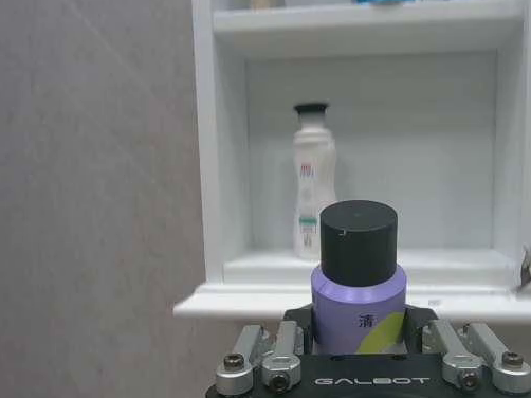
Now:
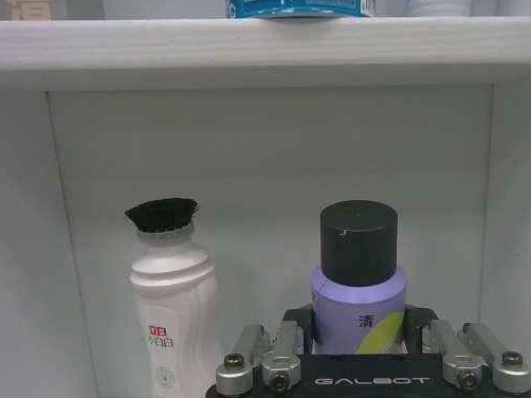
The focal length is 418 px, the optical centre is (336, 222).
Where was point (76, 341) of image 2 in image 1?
[249, 197]
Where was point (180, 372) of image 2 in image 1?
[314, 194]
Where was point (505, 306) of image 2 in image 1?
[506, 180]
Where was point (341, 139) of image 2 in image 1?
[404, 85]
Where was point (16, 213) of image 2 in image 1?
[237, 111]
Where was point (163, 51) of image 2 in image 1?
[323, 21]
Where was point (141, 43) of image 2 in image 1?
[313, 18]
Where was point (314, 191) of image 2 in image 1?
[388, 117]
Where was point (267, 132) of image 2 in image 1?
[361, 82]
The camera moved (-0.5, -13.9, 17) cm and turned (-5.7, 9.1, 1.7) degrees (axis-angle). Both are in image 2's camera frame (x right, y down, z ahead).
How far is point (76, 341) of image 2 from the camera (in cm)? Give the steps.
Same point in image 1: (249, 197)
Lens distortion: small
With the camera's turn undone = (249, 197) rotated by (5.7, -9.1, -1.7) degrees = (174, 156)
Shift in y = 156 − 341 = -185 px
Pixels from centre = 156 − 222 = -66 px
Depth = (focal length × move down − pixels from centre × move ahead) / shift = (418 × (-13.9) − (-66) × 17) / (-185) = (-5810.2 − (-1122)) / (-185) = -4688.2 / (-185) = 25.3 cm
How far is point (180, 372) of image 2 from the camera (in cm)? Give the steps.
Same point in image 1: (314, 194)
Lens distortion: small
With the camera's turn undone = (314, 194) rotated by (5.7, -9.1, -1.7) degrees = (244, 152)
Shift in y = 152 − 372 = -220 px
Pixels from centre = 152 − 222 = -70 px
Depth = (focal length × move down − pixels from centre × move ahead) / shift = (418 × (-13.9) − (-70) × 17) / (-220) = (-5810.2 − (-1190)) / (-220) = -4620.2 / (-220) = 21.0 cm
